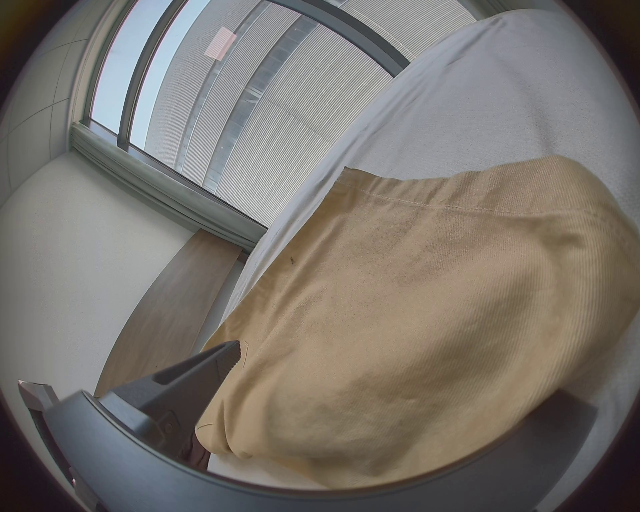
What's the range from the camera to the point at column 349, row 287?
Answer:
0.10 meters
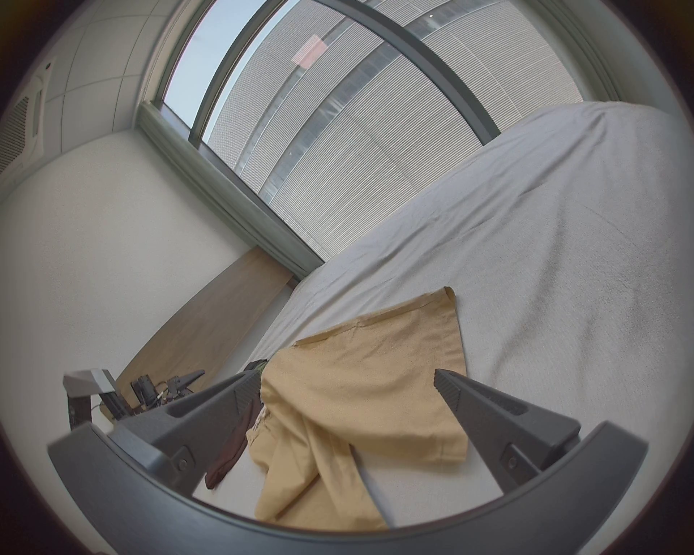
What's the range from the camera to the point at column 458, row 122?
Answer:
0.73 meters
